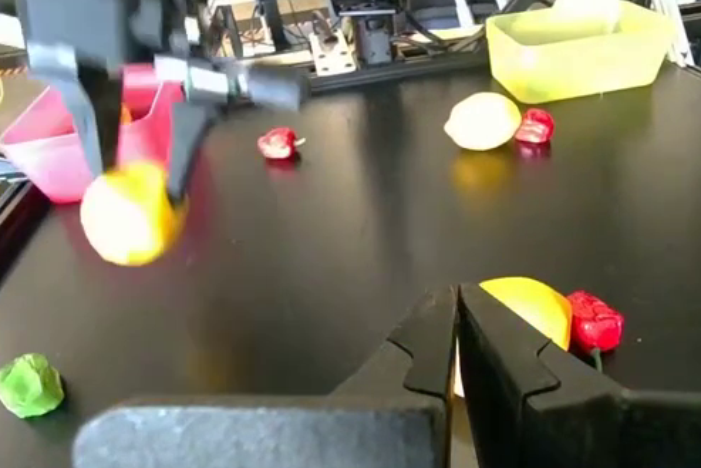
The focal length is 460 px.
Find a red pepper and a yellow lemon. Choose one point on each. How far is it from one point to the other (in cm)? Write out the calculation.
Red pepper: pixel (535, 130), depth ≈ 43.6 cm
Yellow lemon: pixel (131, 219), depth ≈ 26.2 cm
Difference across the image ≈ 28.9 cm
Depth difference = 43.6 − 26.2 = 17.4 cm
Distance = √(difference across the image² + depth difference²) = √(28.9² + 17.4²) = 33.7 cm
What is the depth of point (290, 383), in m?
0.26
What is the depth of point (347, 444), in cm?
3.5
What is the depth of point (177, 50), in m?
0.24
